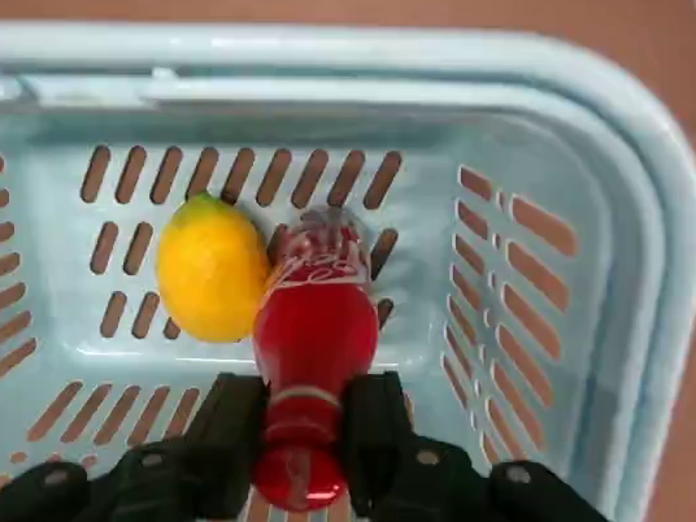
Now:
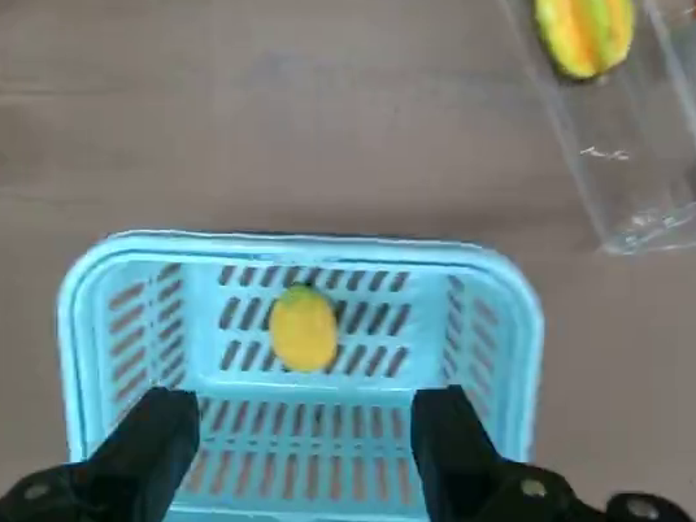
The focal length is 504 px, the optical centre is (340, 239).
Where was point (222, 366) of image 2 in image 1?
[103, 332]
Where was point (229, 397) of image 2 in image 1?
[110, 380]
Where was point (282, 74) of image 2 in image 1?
out of view
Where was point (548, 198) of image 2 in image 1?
[637, 38]
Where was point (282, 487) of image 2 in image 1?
out of view
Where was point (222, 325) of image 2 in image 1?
[96, 267]
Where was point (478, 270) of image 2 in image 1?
[554, 93]
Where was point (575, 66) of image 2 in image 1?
out of view
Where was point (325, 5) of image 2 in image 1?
out of view
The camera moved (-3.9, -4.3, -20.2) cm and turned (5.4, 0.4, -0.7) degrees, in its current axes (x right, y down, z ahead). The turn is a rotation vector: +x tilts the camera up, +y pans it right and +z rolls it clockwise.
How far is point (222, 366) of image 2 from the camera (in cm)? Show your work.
Match in image 1: (103, 332)
Lens distortion: small
Without the rotation = (103, 332) rotated by (-5.4, -0.4, 0.7) degrees = (92, 380)
Parallax in x = 92 - 222 = -130 px
Pixels from centre = 92 - 340 = -248 px
Depth = (focal length * move right - pixels from centre * move ahead) / parallax = (504 * (-3.9) - (-248) * (-20.2)) / (-130) = (-1965.6 - 5009.6) / (-130) = -6975.2 / (-130) = 53.7 cm
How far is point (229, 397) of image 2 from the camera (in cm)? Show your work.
Match in image 1: (110, 380)
Lens distortion: small
Without the rotation = (110, 380) rotated by (-5.4, -0.4, 0.7) degrees = (96, 430)
Parallax in x = 96 - 229 = -133 px
Pixels from centre = 96 - 340 = -244 px
Depth = (focal length * move right - pixels from centre * move ahead) / parallax = (504 * (-3.9) - (-244) * (-20.2)) / (-133) = (-1965.6 - 4928.8) / (-133) = -6894.4 / (-133) = 51.8 cm
